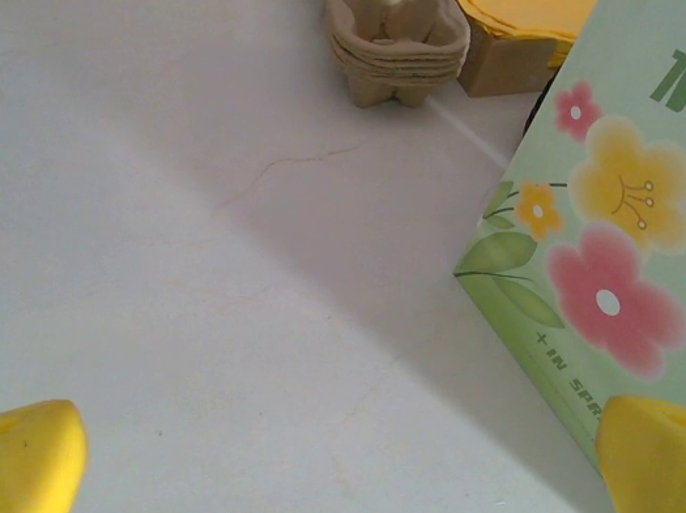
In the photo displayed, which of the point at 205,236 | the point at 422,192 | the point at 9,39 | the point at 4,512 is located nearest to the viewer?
the point at 4,512

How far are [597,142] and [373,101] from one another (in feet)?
0.767

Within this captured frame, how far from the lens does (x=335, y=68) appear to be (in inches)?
17.54

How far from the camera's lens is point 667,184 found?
0.180 metres

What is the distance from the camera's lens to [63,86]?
0.386 metres

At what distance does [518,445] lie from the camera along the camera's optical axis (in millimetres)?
279

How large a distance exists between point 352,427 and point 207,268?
12.7 centimetres

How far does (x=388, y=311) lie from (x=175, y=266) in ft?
0.433

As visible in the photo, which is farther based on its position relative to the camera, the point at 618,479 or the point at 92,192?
the point at 92,192

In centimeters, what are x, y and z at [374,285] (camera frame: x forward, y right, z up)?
(32.3, 1.9, -1.8)

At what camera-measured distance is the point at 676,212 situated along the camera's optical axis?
181 millimetres

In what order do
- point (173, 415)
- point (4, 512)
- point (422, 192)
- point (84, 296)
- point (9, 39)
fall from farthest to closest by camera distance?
point (9, 39), point (422, 192), point (84, 296), point (173, 415), point (4, 512)

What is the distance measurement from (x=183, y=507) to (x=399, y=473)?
4.11 inches

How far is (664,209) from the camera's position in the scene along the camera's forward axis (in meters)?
0.185

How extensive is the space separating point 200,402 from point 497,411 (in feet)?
0.525

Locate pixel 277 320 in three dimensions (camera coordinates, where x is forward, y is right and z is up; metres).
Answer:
(0.300, -0.038, -0.037)

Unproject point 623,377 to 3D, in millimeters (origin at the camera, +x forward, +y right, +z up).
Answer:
(235, 126, -54)

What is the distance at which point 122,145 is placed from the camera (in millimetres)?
360

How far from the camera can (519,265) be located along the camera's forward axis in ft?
0.901

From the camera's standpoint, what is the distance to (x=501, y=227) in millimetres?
278

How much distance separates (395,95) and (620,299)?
0.838 ft

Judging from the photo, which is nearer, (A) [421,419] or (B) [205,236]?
(A) [421,419]

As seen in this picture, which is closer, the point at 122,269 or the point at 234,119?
the point at 122,269
